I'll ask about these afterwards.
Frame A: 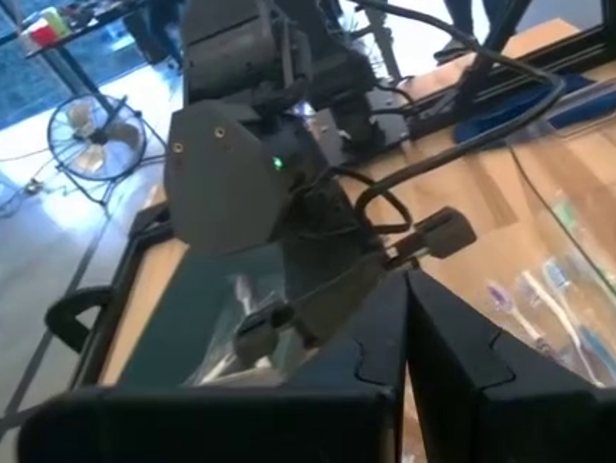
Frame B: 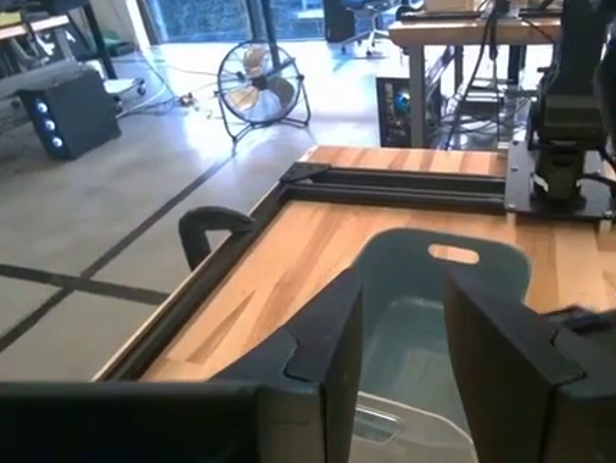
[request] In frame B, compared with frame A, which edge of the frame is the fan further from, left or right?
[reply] left
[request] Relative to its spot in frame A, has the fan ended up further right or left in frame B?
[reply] right
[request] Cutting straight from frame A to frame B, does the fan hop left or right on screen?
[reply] right
